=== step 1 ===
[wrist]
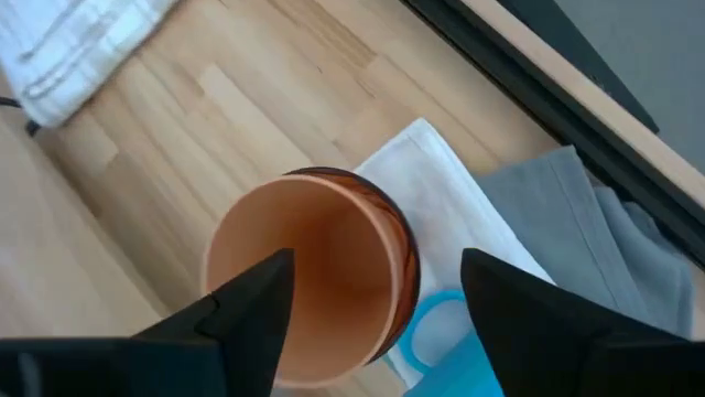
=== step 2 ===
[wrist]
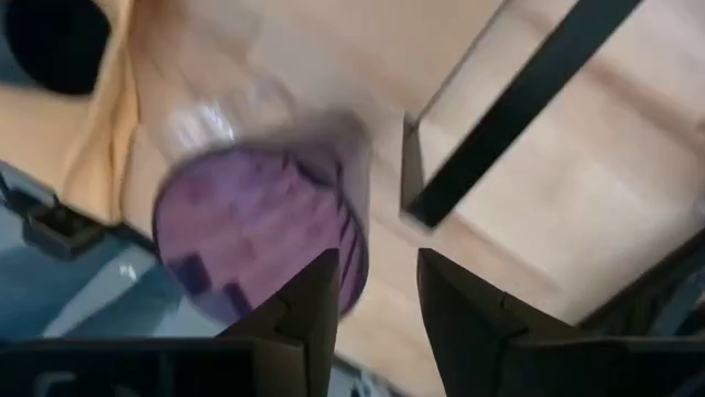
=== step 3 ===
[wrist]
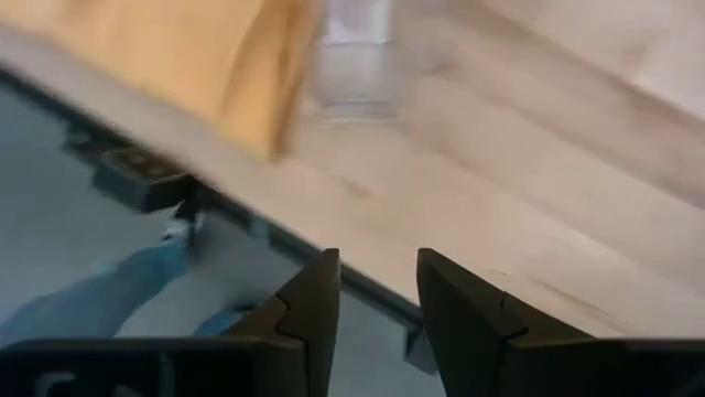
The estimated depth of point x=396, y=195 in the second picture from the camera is 29.2 centimetres.
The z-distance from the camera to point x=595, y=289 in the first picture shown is 21.8 centimetres.
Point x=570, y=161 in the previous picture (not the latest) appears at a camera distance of 26.0 centimetres.
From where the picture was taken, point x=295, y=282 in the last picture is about 8.0 centimetres away.
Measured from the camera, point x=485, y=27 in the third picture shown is 22.6 centimetres away.
